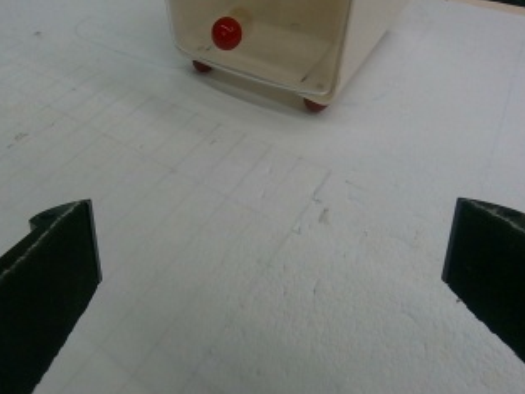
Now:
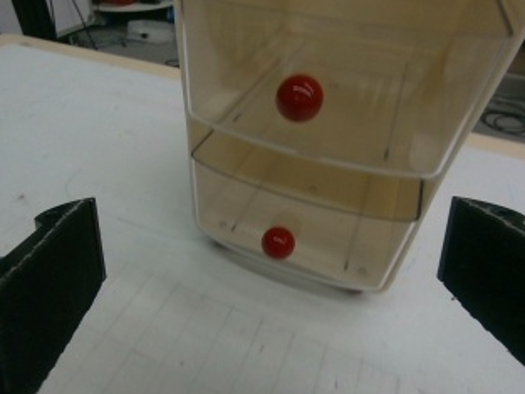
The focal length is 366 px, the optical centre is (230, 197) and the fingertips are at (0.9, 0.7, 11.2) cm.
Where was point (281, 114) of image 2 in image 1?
out of view
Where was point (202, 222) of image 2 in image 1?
[179, 42]
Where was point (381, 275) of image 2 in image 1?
[329, 84]
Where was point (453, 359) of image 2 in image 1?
[389, 165]
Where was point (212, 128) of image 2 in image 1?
out of view
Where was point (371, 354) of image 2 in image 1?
[311, 154]
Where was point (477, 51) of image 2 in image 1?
out of view
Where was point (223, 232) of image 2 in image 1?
[200, 52]
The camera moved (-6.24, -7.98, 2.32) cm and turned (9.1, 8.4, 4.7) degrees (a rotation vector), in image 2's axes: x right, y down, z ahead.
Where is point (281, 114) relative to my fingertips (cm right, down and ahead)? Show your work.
Match in image 1: out of view, so can't triangulate
Depth ≈ 15.8 cm
Right of the camera = (x - centre x) · depth / focal length = (281 - 230) · 15.8 / 366 = 2.2 cm
Down from the camera = (y - centre y) · depth / focal length = (114 - 197) · 15.8 / 366 = -3.6 cm
From the fingertips = (right, down, depth) - fingertips = (2.2, -3.6, 15.8) - (0.9, 0.7, 11.2) = (1.3, -4.3, 4.6) cm
Would the fingertips close on that exact spot? no
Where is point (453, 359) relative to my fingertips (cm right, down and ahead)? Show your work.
Match in image 1: (389, 165)
Lens distortion: small
Without the rotation = (389, 165) rotated by (-9.1, -8.4, -4.7) degrees = (328, 213)
Shift in y = 213 - 359 = -146 px
Pixels from centre = 213 - 197 = 16 px
Depth = (focal length · move down - pixels from centre · move ahead) / shift = (366 · (-7.98) - 16 · 2.32) / (-146) = (-2920.68 - 37.12) / (-146) = -2957.8 / (-146) = 20.3 cm
Right of the camera ≈ 12.5 cm
Down from the camera ≈ 9.1 cm
From the fingertips = (right, down, depth) - fingertips = (12.5, 9.1, 20.3) - (0.9, 0.7, 11.2) = (11.6, 8.4, 9.1) cm
Would the fingertips close on that exact spot? no
